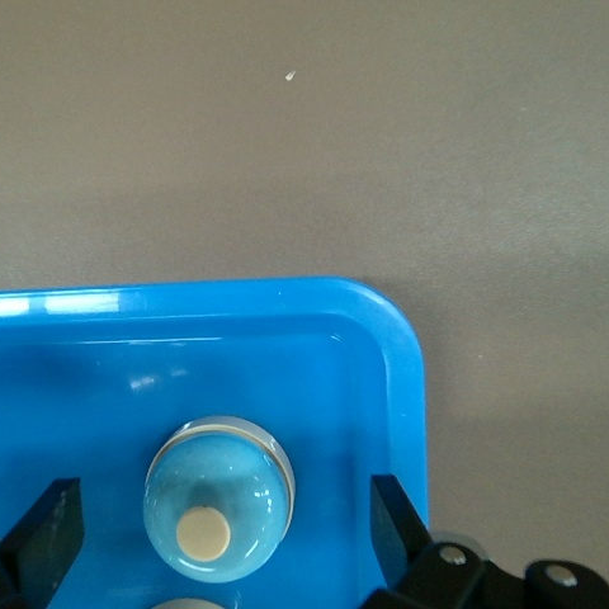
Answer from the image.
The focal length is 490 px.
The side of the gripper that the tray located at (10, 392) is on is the left.
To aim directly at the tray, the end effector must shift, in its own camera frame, up.
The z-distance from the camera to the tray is 0.229 m.
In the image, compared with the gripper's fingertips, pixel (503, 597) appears lower.
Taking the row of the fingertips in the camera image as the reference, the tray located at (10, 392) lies above it.
